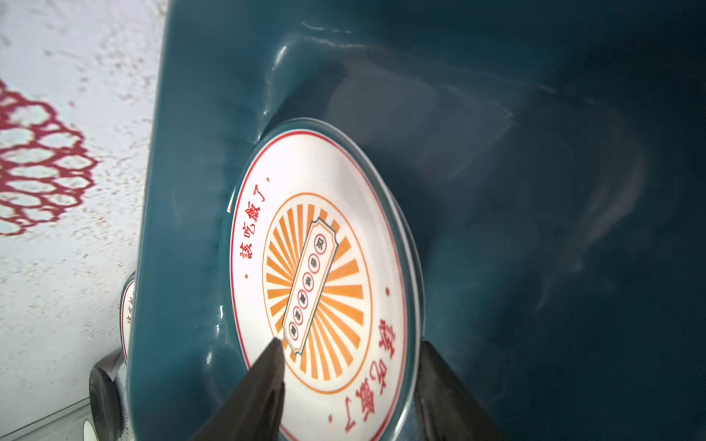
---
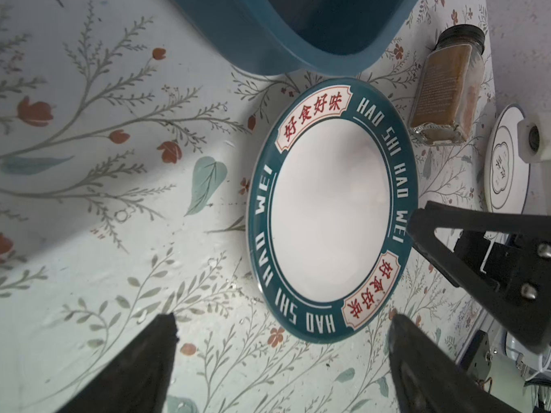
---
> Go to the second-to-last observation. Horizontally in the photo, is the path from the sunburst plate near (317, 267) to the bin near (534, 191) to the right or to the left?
right
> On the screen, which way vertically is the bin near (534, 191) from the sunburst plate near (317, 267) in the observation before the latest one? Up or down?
up
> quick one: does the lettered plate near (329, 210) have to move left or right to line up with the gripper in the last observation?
left
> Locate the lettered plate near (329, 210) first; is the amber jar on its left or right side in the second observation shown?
right
